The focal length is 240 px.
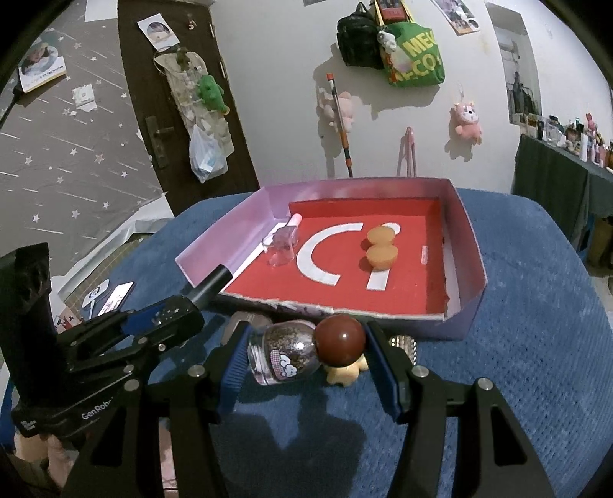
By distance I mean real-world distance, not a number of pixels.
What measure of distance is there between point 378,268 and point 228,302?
17.6 cm

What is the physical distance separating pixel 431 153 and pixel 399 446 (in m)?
1.477

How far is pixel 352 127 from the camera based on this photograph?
3.973 feet

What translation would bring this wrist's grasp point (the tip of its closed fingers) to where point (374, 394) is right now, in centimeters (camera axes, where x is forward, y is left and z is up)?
(2.8, -5.1, -6.3)

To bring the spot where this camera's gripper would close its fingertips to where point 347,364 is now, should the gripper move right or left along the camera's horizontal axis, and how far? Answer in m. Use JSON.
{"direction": "right", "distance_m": 0.018}

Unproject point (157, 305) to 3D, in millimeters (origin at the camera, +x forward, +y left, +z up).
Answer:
(163, 123, -32)

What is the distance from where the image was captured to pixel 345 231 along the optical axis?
0.349 metres

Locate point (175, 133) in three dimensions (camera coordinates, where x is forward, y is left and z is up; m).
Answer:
(0.877, 0.640, 0.647)

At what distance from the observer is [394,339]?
16.8 cm

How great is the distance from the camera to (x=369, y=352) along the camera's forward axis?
10.1 centimetres

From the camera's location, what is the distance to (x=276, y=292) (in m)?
0.276

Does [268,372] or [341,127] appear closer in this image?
[268,372]

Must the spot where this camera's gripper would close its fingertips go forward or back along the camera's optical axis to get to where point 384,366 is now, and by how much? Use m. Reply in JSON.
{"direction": "back", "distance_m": 0.047}

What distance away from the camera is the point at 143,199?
0.732m

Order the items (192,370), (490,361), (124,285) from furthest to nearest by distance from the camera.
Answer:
(124,285)
(490,361)
(192,370)

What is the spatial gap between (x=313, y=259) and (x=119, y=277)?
1.579 ft

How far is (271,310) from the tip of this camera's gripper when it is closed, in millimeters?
102

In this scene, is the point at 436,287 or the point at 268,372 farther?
the point at 436,287

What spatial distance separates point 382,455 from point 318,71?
1.552 m

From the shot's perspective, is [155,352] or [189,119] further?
[189,119]

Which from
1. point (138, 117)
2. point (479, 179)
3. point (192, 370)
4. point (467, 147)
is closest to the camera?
point (192, 370)

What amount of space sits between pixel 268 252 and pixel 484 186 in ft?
4.990

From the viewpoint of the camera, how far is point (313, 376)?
0.183 m

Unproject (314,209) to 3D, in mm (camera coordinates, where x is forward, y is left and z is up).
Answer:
(395, -13, 96)

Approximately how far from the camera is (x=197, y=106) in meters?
0.933

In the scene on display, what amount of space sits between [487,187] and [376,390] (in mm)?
1599

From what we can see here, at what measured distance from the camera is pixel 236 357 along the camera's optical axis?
9.0 cm
